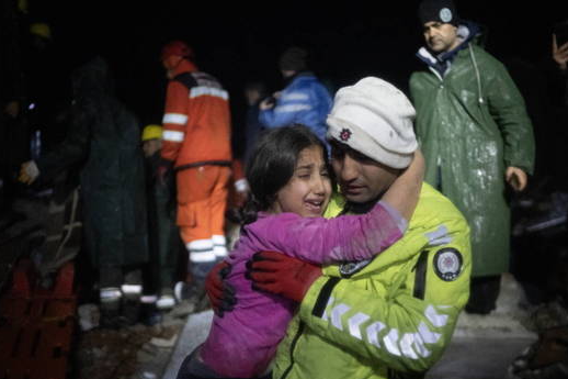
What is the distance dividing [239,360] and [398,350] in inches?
24.7

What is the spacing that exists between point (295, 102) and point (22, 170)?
8.53ft

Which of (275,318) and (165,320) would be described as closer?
(275,318)

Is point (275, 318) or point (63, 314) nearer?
point (275, 318)

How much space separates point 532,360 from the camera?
3833 mm

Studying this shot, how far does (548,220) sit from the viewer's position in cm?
564

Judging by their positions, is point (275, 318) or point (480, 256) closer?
point (275, 318)

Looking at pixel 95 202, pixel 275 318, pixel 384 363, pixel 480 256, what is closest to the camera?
pixel 384 363

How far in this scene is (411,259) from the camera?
59.7 inches

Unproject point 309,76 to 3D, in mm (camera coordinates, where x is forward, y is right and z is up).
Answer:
(5423, 261, 1142)

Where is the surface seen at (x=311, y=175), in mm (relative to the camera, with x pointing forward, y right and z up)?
(1902, 100, 51)

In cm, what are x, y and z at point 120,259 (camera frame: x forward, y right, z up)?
(505, -156, -67)

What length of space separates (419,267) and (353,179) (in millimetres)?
341

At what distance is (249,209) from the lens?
6.93 feet

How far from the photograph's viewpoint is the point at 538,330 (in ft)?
14.0

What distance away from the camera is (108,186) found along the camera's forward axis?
4.96m

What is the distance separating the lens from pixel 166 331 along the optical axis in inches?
196

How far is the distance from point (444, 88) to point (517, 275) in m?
2.42

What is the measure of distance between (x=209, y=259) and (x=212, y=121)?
4.61 ft

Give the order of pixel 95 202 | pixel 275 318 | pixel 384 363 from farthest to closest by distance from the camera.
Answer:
1. pixel 95 202
2. pixel 275 318
3. pixel 384 363

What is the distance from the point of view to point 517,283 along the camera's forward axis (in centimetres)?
500

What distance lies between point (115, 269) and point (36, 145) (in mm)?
2409

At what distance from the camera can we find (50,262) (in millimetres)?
4926
